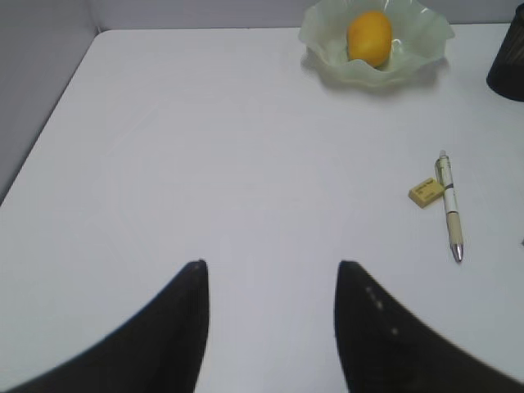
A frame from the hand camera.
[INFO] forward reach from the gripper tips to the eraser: 29.6 cm
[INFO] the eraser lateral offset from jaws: 16.9 cm right
